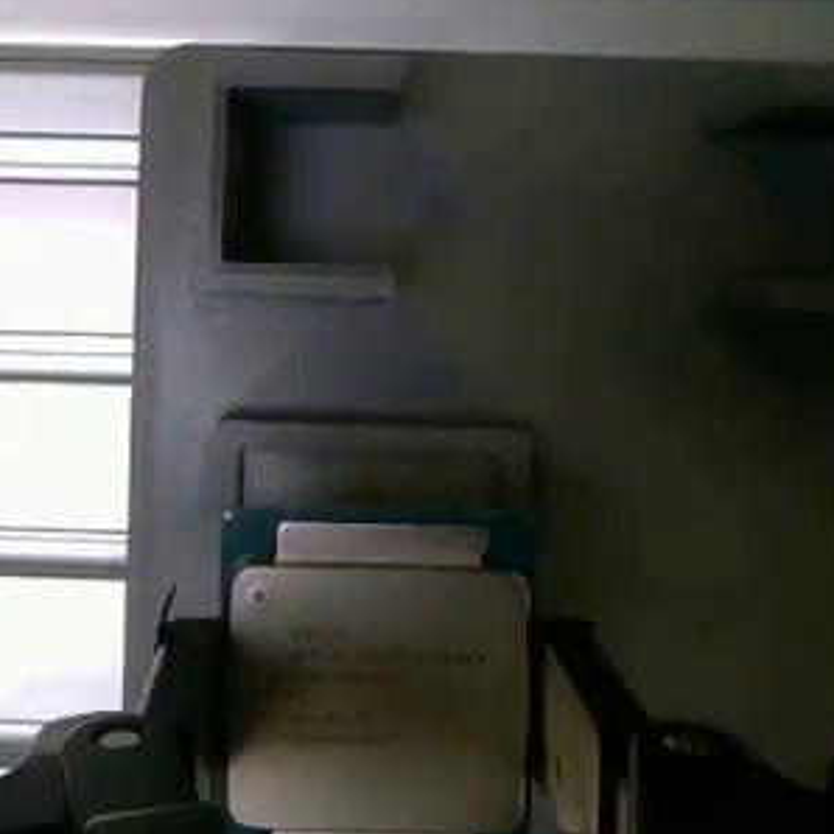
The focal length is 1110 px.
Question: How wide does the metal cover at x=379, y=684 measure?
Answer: 4.1 centimeters.

